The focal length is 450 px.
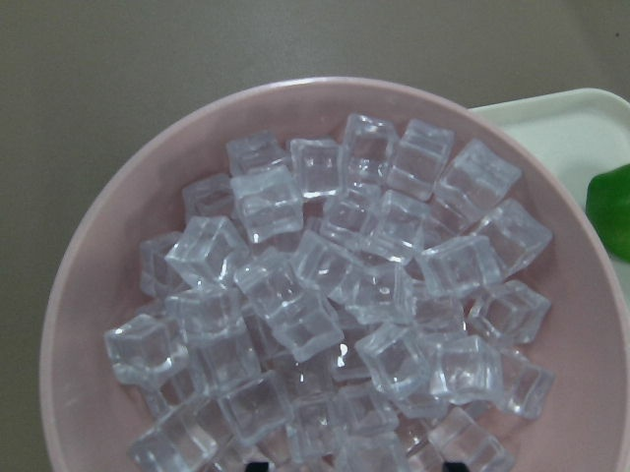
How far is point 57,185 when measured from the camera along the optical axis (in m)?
0.27

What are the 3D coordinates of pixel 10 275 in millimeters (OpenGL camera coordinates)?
(-169, -23, -250)

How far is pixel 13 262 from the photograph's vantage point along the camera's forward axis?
0.828ft

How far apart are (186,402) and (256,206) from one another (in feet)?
0.28

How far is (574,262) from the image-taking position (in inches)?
7.00

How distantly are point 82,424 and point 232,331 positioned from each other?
6.1 centimetres

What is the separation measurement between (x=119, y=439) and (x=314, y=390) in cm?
7.9

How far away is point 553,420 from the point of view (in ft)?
0.59

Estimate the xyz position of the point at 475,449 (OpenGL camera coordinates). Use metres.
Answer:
(0.066, -0.089, -0.187)

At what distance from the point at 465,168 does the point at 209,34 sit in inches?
8.05

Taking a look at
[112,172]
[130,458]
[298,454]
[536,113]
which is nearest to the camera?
[130,458]

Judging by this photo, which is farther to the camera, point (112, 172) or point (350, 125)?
point (112, 172)

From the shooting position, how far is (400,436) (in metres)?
0.20

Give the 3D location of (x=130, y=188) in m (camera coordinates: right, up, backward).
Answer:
(-0.070, 0.018, -0.173)

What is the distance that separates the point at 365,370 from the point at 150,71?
229mm

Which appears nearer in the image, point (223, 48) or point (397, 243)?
point (397, 243)

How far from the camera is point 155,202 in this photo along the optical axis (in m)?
0.19

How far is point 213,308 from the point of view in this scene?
0.18 meters

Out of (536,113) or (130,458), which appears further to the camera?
(536,113)

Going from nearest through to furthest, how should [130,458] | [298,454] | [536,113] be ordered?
[130,458] < [298,454] < [536,113]

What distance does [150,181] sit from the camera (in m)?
0.18

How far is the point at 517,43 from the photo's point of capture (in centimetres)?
31.5

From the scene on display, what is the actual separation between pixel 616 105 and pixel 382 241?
0.693 feet
